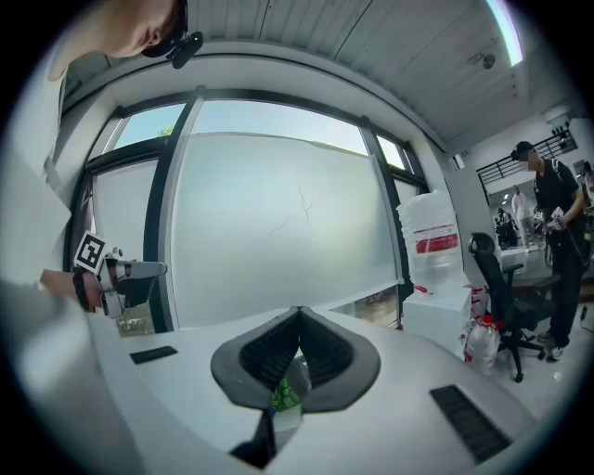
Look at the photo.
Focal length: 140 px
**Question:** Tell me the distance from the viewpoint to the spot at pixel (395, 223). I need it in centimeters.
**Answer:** 114.9 cm

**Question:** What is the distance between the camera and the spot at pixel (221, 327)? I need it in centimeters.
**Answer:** 62.5 cm

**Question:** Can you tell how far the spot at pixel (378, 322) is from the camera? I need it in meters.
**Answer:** 1.033 m

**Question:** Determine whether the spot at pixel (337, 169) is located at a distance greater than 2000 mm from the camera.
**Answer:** no

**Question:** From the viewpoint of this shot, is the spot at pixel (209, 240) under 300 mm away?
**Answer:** no

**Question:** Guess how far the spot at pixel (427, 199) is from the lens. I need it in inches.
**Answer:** 19.6 in

